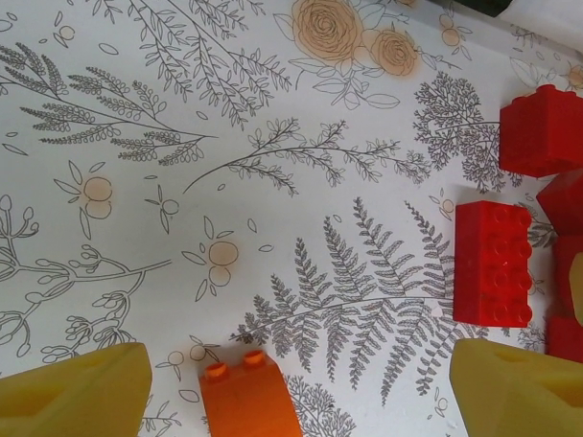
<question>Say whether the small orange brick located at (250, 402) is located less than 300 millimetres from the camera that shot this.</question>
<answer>yep</answer>
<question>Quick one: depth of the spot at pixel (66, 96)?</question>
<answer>154 millimetres</answer>
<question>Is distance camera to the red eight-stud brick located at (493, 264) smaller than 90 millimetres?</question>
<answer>nope</answer>
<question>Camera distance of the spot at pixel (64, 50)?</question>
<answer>156 millimetres</answer>
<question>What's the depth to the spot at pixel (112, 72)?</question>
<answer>160 millimetres</answer>
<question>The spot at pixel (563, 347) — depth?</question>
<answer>206 millimetres</answer>
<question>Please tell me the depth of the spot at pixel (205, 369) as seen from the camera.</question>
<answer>151 millimetres</answer>
